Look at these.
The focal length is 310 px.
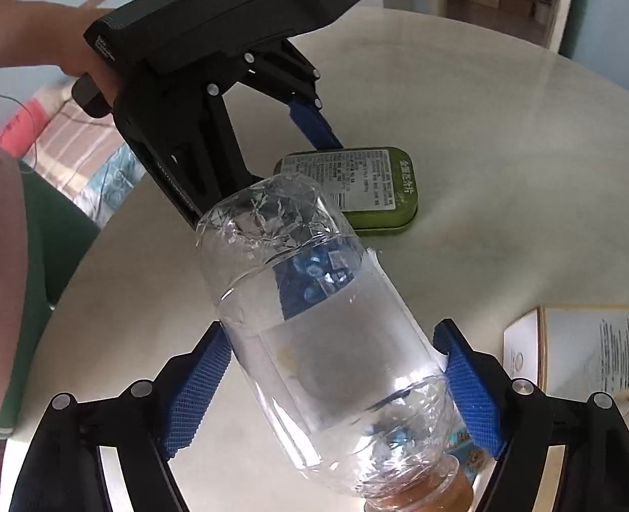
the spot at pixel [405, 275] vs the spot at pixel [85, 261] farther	The spot at pixel [85, 261]
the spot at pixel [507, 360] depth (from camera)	146 mm
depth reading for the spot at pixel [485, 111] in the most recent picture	242 mm
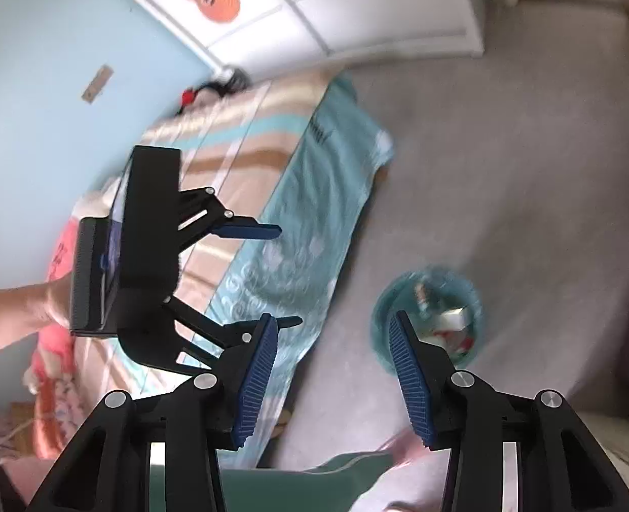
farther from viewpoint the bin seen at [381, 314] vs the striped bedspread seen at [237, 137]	The striped bedspread
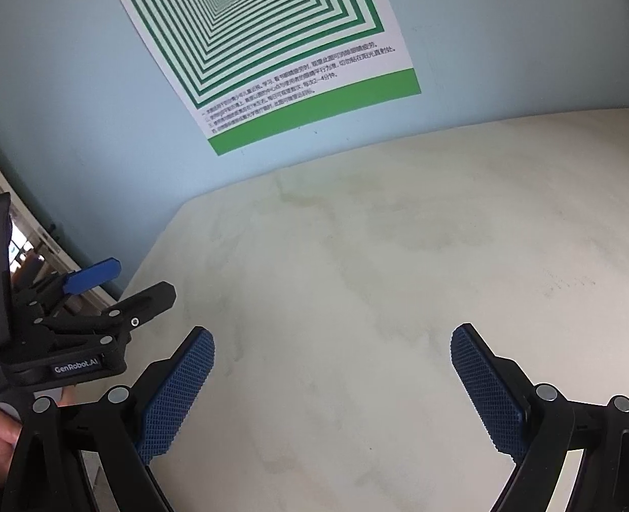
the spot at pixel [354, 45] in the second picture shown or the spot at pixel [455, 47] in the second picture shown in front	The spot at pixel [455, 47] in the second picture shown
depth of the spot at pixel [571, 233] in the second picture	658 mm
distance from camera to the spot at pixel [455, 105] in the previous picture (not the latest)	1021 mm
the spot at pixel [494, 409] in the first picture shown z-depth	63 mm
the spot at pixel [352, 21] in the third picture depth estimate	398 mm
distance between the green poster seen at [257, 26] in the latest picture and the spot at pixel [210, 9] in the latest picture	109 mm
